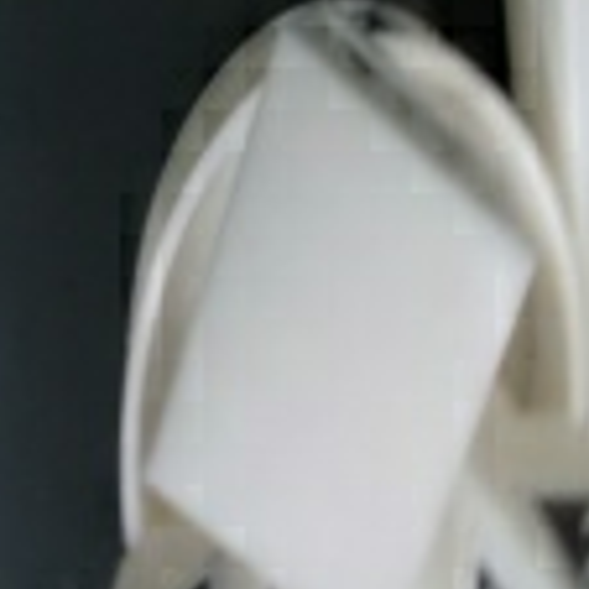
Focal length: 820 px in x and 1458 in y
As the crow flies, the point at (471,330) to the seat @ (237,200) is 0.03 m.
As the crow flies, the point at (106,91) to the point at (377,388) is 0.11 m.
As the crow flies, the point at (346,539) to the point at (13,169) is 0.12 m.
